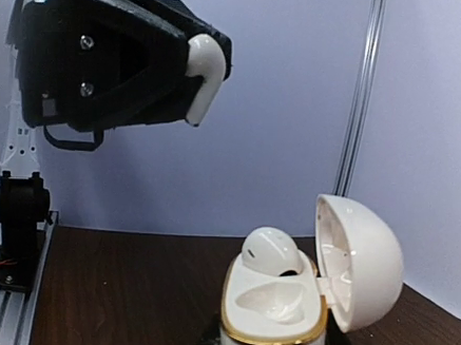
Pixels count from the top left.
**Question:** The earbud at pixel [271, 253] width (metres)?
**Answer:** 0.015

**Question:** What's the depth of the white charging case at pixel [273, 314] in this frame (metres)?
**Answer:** 0.069

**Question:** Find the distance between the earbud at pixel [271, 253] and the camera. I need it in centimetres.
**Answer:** 8.9

